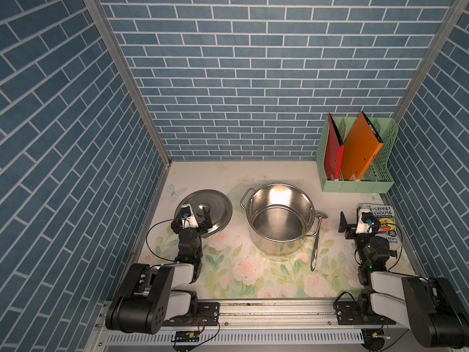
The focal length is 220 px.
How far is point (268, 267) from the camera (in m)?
0.854
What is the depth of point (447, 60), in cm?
77.8
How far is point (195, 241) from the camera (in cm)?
68.0
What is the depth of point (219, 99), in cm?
98.1
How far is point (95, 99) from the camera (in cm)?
72.9
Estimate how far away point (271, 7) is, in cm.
72.5
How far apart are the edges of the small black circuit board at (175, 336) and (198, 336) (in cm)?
8.1
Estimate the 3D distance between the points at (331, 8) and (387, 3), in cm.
18.3
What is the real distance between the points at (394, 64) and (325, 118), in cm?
33.5
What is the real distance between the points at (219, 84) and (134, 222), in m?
0.703
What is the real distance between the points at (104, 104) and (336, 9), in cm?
87.3
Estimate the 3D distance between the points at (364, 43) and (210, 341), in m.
1.180
